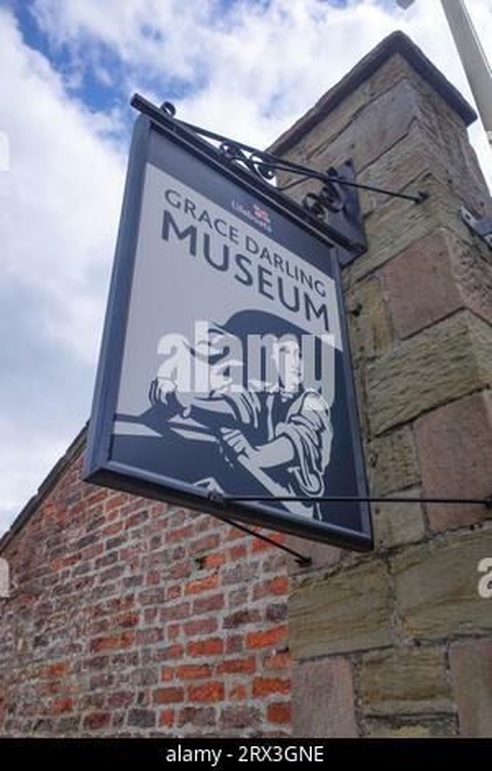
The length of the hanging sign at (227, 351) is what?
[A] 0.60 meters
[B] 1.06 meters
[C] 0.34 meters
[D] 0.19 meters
B
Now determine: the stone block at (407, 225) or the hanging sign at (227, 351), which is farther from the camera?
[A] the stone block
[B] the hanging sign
A
